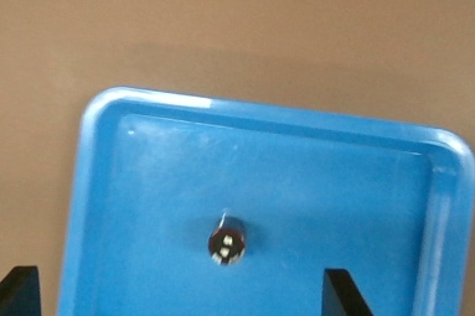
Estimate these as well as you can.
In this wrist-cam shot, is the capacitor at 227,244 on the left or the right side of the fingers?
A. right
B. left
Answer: A
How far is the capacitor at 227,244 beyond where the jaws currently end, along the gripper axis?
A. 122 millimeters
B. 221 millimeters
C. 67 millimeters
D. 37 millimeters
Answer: B
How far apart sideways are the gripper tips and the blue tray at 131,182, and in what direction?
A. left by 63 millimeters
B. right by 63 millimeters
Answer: A
